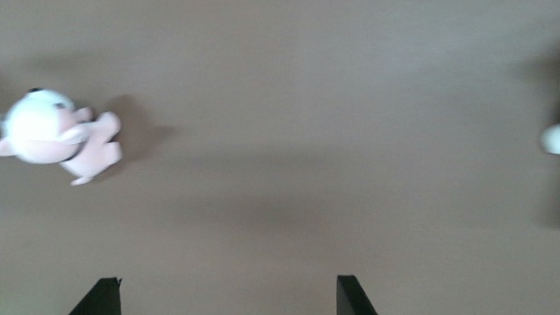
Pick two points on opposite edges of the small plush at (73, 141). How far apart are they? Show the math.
True size ~ 19.4 cm
Opposite edges: (3, 117), (120, 158)
Size in the image = sqrt((120 - 3)**2 + (158 - 117)**2) = 124 px
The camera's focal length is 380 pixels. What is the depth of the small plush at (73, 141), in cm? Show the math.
Depth = focal length * true size / size in the image = 380 * 19.4 / 124 = 59.5 cm
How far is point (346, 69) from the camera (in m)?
0.57
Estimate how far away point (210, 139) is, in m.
0.64
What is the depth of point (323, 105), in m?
0.58
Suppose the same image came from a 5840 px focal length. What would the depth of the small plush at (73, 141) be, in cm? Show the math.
Depth = focal length * true size / size in the image = 5840 * 19.4 / 124 = 913.7 cm
